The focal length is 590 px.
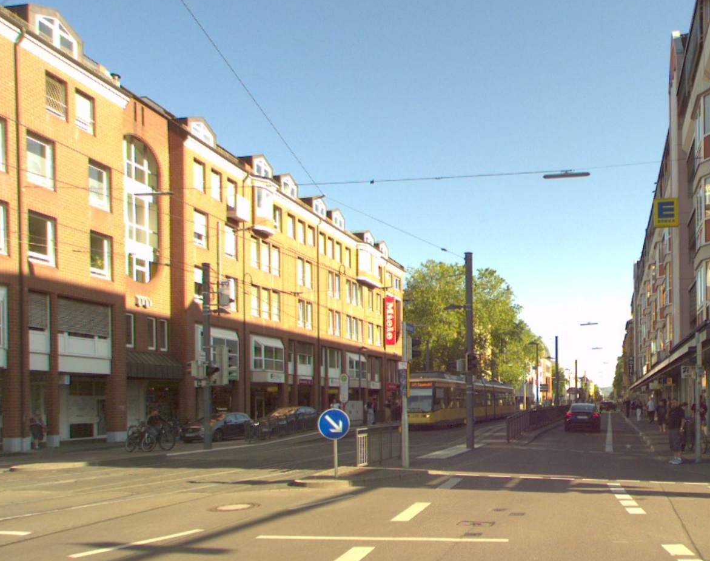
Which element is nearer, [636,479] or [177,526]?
[177,526]

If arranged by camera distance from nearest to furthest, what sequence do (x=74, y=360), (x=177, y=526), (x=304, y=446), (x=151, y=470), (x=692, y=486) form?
(x=177, y=526) → (x=692, y=486) → (x=151, y=470) → (x=304, y=446) → (x=74, y=360)

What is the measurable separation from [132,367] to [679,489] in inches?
1175

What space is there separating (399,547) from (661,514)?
3.88 meters

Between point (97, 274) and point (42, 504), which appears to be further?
point (97, 274)

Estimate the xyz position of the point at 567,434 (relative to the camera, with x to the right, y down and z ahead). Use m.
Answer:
(9.38, 6.59, 24.47)

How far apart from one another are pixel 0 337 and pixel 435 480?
71.4 feet

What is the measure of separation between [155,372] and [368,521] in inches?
1157

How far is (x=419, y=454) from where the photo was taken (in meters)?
16.7

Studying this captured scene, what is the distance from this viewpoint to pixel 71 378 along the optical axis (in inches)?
1364

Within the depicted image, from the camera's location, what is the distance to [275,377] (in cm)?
4369

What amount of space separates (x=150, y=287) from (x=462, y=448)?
2346 cm

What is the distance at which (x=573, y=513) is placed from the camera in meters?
7.42

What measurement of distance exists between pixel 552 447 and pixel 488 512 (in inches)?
474

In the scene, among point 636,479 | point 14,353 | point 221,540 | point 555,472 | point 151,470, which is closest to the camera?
point 221,540

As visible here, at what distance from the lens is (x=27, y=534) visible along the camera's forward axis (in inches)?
323

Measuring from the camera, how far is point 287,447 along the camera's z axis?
2253 centimetres

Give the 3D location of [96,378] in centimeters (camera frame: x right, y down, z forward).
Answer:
(-1291, 544, 3586)

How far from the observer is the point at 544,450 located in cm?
1735

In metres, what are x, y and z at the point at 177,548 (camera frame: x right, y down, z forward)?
(-1.88, 2.90, 6.83)

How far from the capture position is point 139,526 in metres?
8.17

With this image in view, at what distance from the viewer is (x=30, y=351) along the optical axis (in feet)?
96.1

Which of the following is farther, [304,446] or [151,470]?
[304,446]
